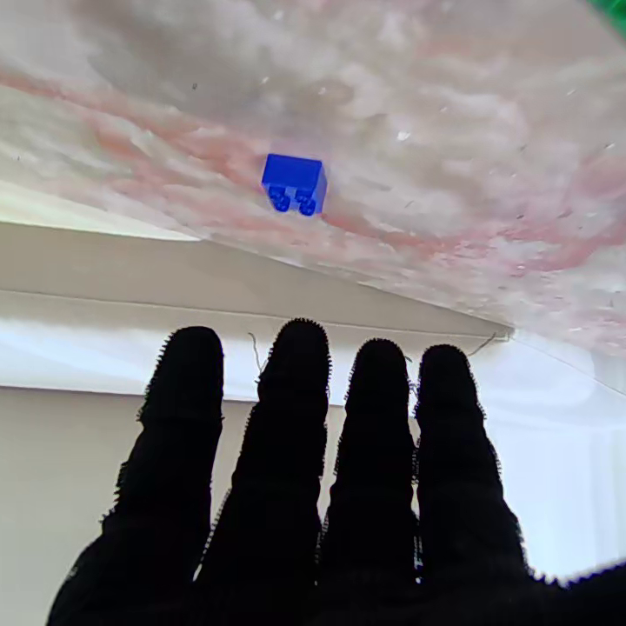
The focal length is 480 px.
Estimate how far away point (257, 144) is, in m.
0.264
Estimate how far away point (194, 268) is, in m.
0.422
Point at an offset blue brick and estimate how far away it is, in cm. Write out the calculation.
Position in the image: (294, 179)
Opposite edges: (261, 180), (326, 190)
Apparent size = √((326 − 261)² + (190 − 180)²) = 66 px
Real size ≈ 3.7 cm
Depth = focal length × real size ÷ apparent size = 480 × 3.7 ÷ 66 = 26.9 cm
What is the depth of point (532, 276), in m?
0.383
